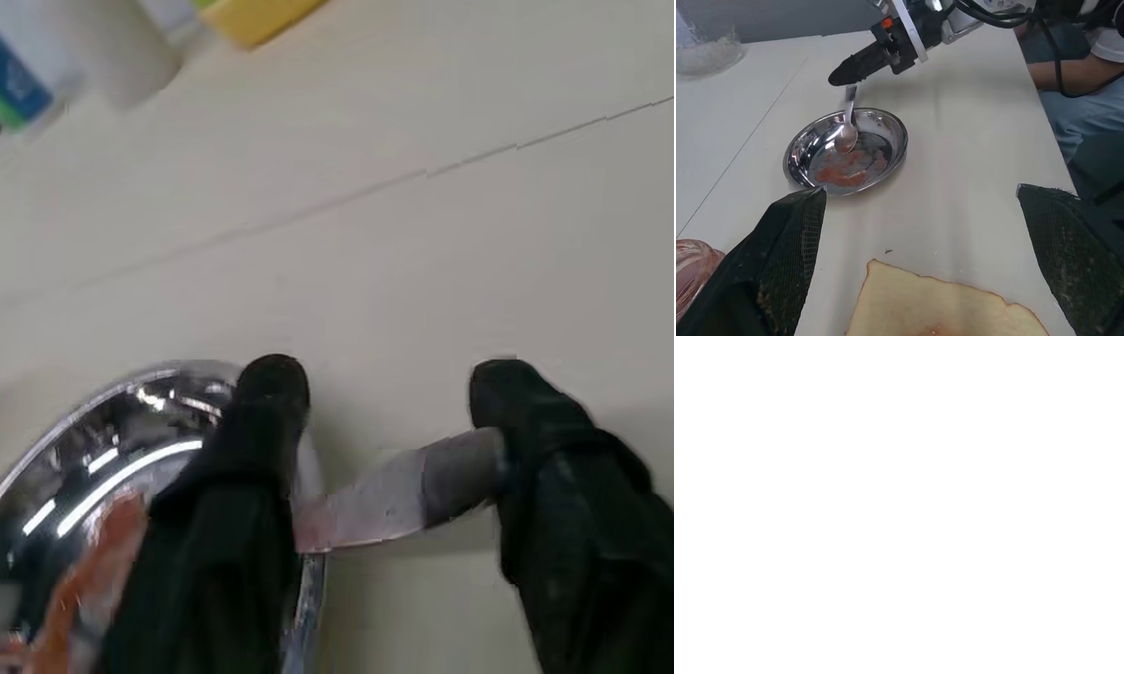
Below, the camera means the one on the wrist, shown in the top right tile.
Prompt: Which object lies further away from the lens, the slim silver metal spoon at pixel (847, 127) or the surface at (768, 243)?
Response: The slim silver metal spoon at pixel (847, 127)

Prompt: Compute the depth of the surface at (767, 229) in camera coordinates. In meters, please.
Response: 0.065 meters

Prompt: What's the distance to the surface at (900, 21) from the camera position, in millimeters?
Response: 290 millimeters

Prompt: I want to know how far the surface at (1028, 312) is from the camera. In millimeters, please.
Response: 177 millimeters

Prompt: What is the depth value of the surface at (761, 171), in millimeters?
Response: 339 millimeters

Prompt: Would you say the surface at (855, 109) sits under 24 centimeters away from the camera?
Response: No

